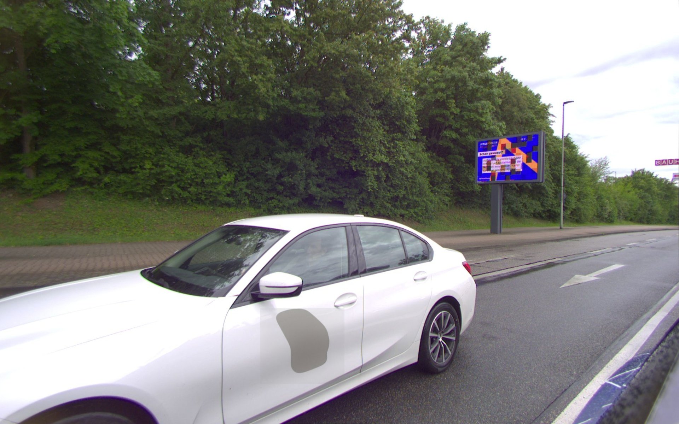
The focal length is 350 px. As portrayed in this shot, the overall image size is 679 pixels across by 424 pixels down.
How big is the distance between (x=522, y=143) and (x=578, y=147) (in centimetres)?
2548

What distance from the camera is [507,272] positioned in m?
8.61

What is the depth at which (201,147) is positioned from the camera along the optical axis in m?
18.1

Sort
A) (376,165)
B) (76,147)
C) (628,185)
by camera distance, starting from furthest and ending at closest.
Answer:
(628,185) > (376,165) > (76,147)

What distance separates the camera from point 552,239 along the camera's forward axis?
742 inches

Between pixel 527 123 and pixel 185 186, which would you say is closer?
pixel 185 186

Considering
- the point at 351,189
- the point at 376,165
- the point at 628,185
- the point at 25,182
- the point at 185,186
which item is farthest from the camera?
the point at 628,185

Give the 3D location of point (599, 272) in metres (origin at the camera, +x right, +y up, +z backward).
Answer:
(6.64, -1.57, -8.82)

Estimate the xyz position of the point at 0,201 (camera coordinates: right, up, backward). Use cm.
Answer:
(-1211, 21, -1271)

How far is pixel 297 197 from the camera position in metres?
18.2

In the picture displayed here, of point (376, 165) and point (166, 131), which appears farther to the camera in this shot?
point (376, 165)

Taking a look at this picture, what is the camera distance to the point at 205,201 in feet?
53.4

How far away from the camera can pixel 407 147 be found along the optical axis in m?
20.3

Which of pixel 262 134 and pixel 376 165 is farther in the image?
pixel 376 165

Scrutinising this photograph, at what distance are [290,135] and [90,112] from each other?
26.7 ft

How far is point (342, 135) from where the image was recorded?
726 inches

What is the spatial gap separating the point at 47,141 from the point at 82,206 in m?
2.65

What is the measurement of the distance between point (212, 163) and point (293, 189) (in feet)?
13.8

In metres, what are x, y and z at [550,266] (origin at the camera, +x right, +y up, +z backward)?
(5.92, -1.54, -9.64)

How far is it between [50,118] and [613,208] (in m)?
61.8

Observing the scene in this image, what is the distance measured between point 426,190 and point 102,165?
18.8m

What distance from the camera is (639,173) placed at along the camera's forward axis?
62404mm

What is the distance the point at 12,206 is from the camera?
12777 mm
